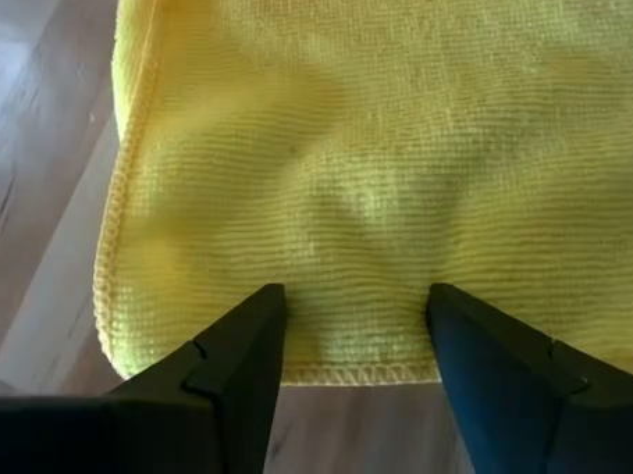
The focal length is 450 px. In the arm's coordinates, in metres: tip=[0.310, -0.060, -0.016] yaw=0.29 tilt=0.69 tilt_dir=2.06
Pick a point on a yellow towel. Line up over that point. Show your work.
Yellow towel: at (401, 131)
Going straight down, the gripper lands at: (365, 306)
Error right in the picture ≈ 0.012 m
Error up in the picture ≈ 0.042 m
Picture right, in the arm's axes = (cos(yaw), sin(yaw)) = (cos(0.29), sin(0.29)) = (0.958, 0.286)
Picture up, in the arm's axes = (-sin(yaw), cos(yaw)) = (-0.286, 0.958)
Move = error right × picture right + error up × picture up = 0.012 × (0.958, 0.286) + 0.042 × (-0.286, 0.958) = (-0.001, 0.044) m
New position = tip + move = (0.310, -0.060) + (-0.001, 0.044) = (0.309, -0.016) m
Length of the move = √((-0.001)² + 0.044²) = 0.044 m
Already lined up (within 0.02 m)? 0.044 ≥ 0.02, so no
